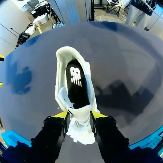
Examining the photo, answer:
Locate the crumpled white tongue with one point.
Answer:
(79, 119)

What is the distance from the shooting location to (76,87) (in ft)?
0.66

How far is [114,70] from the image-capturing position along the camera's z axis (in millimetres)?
233

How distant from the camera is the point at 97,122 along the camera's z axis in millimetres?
80

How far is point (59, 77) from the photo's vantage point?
16.9cm

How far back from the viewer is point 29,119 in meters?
0.25

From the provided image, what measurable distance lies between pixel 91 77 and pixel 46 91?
0.18 meters

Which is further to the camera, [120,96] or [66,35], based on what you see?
[66,35]

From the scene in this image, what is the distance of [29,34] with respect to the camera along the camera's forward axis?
130.6 centimetres

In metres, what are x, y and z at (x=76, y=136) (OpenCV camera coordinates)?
(-0.014, 0.164, 0.165)

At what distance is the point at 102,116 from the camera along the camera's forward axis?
92 millimetres

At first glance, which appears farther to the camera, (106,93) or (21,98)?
(21,98)

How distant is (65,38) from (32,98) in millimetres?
303

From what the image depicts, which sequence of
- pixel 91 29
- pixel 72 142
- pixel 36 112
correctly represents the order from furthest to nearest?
pixel 91 29
pixel 36 112
pixel 72 142

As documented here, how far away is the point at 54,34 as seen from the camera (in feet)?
0.94

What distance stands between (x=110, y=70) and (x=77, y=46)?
15.4 centimetres

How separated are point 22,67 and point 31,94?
17.1 cm

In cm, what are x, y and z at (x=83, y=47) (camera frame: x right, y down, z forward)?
(0.6, -13.2, 25.8)
